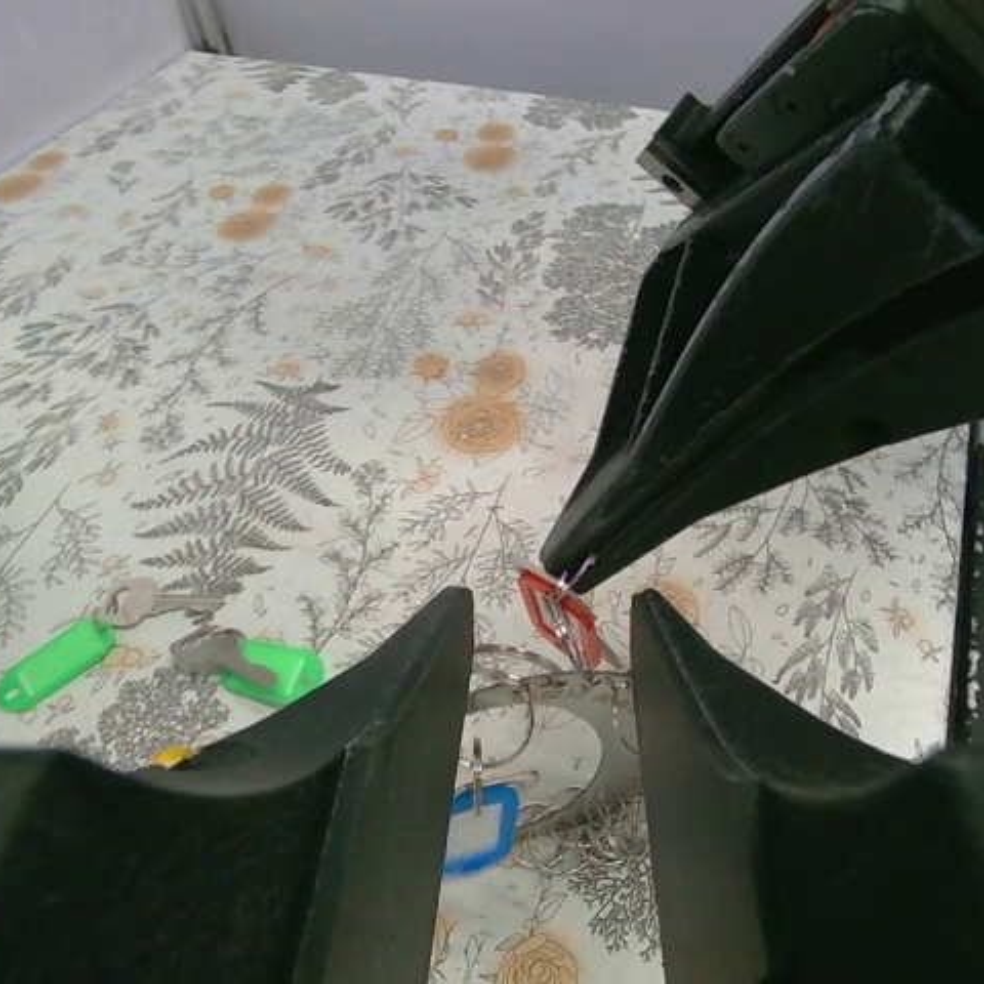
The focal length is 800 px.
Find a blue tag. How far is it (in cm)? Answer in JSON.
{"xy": [482, 839], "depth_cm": 27.3}
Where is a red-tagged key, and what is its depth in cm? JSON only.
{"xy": [564, 620], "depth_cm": 18.6}
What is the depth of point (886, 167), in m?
0.096
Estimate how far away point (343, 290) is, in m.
0.486
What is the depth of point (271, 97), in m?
0.667
